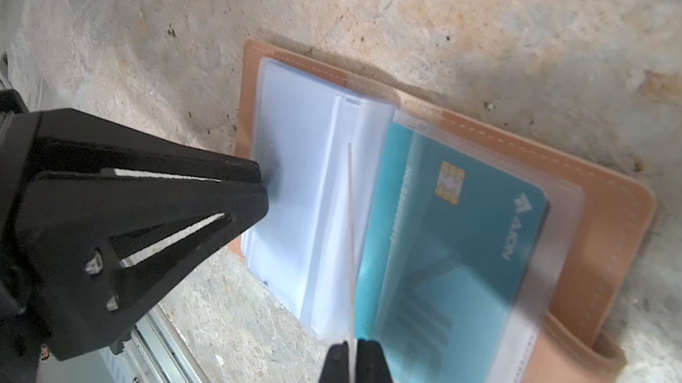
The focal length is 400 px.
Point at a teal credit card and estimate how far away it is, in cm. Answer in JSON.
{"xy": [454, 224], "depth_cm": 12.3}
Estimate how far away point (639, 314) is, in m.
0.109
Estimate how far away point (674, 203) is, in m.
0.101
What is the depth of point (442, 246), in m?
0.127
